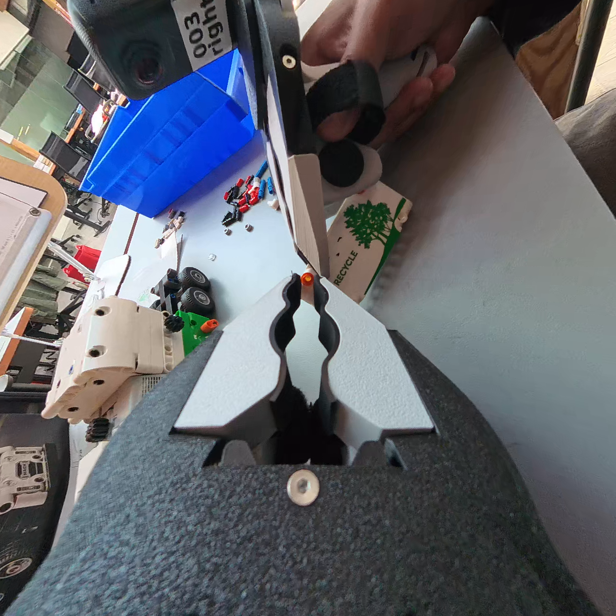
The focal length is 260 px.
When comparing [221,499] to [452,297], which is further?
[452,297]

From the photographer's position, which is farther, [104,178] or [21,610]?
[104,178]

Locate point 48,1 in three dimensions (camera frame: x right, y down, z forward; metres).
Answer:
(-4.352, -5.144, 4.342)

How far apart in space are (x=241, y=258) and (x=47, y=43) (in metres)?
8.064

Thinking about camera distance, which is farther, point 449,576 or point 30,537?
point 30,537

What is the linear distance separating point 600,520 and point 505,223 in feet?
0.412

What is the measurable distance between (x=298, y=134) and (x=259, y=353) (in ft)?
0.346

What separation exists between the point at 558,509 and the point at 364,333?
0.313 ft

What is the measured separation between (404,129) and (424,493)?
0.210 m

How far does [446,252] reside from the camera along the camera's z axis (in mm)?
148

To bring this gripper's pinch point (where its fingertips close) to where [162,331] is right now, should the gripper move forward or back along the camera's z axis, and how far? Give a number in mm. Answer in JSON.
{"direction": "forward", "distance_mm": 38}

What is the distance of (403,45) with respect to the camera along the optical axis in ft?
0.475

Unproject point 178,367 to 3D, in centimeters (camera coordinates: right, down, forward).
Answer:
(-4.0, 1.9, 8.1)

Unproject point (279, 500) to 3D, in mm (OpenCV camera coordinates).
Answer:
(-5, 36, 48)

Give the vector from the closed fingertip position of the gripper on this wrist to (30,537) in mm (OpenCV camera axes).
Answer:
(-308, 270, 134)

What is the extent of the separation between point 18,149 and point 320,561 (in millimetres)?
7291

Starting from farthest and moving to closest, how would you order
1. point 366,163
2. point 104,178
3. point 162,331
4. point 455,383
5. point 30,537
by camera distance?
point 104,178 > point 30,537 > point 162,331 > point 366,163 > point 455,383

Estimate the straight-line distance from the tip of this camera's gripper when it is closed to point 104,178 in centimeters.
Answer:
42.0

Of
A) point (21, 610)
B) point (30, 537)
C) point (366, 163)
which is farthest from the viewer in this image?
point (30, 537)

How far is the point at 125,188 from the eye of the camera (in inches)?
15.91

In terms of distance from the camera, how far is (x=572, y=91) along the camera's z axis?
49.0 centimetres

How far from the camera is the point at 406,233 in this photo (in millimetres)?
166

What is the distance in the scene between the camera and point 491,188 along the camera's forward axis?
144 mm

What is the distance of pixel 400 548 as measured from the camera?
42 mm

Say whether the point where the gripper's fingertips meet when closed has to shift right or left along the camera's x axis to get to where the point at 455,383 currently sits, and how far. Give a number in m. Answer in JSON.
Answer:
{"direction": "right", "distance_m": 0.071}

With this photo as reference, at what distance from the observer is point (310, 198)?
0.438 feet

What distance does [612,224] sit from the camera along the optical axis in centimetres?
11.1
